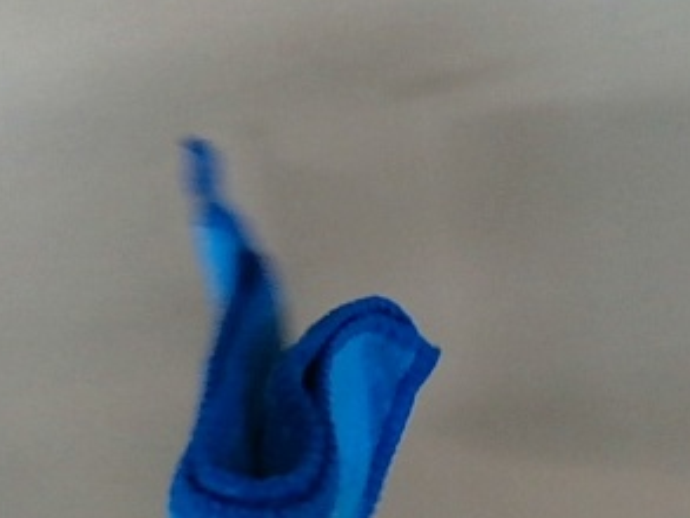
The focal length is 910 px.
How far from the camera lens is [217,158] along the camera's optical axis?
14.60 inches

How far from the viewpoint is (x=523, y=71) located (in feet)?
1.111

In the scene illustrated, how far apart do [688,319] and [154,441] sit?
0.238 meters

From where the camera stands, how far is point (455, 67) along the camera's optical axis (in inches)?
13.49

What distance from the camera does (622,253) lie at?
0.351 meters

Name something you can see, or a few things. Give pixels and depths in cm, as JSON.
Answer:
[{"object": "towel", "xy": [267, 490], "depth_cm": 12.2}]

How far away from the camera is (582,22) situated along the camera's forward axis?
1.082 ft

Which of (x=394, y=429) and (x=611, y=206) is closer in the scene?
(x=394, y=429)

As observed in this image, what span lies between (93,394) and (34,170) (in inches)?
4.14

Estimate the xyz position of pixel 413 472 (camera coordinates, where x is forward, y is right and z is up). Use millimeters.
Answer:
(396, 30, -94)

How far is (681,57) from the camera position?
1.073 feet

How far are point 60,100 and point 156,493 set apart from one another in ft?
0.608

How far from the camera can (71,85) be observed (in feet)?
1.226

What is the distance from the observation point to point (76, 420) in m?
0.422

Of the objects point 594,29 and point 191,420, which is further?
point 191,420

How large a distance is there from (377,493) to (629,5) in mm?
223

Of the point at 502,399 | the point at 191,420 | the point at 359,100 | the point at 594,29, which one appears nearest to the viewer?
the point at 594,29

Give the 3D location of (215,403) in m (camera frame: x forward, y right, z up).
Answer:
(0.138, -0.020, -0.022)
